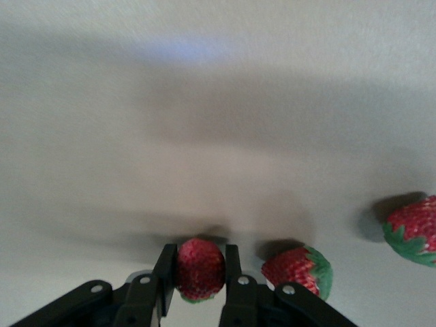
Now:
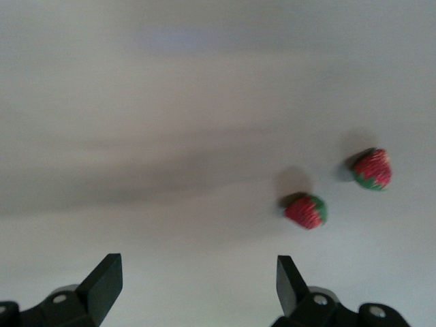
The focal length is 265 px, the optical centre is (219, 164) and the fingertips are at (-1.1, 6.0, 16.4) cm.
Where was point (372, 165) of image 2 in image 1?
[420, 217]
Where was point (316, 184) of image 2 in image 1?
[321, 232]
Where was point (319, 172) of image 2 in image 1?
[328, 212]
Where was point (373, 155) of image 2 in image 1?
[425, 202]
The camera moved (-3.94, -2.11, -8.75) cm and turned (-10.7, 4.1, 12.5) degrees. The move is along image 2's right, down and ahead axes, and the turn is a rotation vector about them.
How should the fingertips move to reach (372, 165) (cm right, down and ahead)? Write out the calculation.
In image 1: (420, 217)
Lens distortion: small
Corrected for the turn = (420, 217) rotated by (10.7, -4.1, -12.5) degrees = (392, 126)
Parallax in y = 126 − 165 = -39 px
Pixels from centre = 126 − 164 = -38 px
Depth = (focal length × move down − pixels from centre × move ahead) / parallax = (265 × (-2.11) − (-38) × (-8.75)) / (-39) = (-559.15 − 332.5) / (-39) = -891.65 / (-39) = 22.9 cm
Right of the camera = (x − centre x) × depth / focal length = (372 − 219) × 22.9 / 265 = 13.2 cm
Down from the camera = (y − centre y) × depth / focal length = (165 − 164) × 22.9 / 265 = 0.1 cm
Offset = (right, down, depth) − fingertips = (13.2, 0.1, 22.9) − (-1.1, 6.0, 16.4) = (14.3, -5.9, 6.5) cm
If I closed now, would that point be between the fingertips? no
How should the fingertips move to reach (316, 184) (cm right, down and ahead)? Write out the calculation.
In image 1: (321, 232)
Lens distortion: small
Corrected for the turn = (321, 232) rotated by (10.7, -4.1, -12.5) degrees = (304, 160)
Parallax in y = 160 − 184 = -24 px
Pixels from centre = 160 − 164 = -4 px
Depth = (focal length × move down − pixels from centre × move ahead) / parallax = (265 × (-2.11) − (-4) × (-8.75)) / (-24) = (-559.15 − 35) / (-24) = -594.15 / (-24) = 24.8 cm
Right of the camera = (x − centre x) × depth / focal length = (316 − 219) × 24.8 / 265 = 9.1 cm
Down from the camera = (y − centre y) × depth / focal length = (184 − 164) × 24.8 / 265 = 1.9 cm
Offset = (right, down, depth) − fingertips = (9.1, 1.9, 24.8) − (-1.1, 6.0, 16.4) = (10.2, -4.1, 8.4) cm
If I closed now, would that point be between the fingertips? no
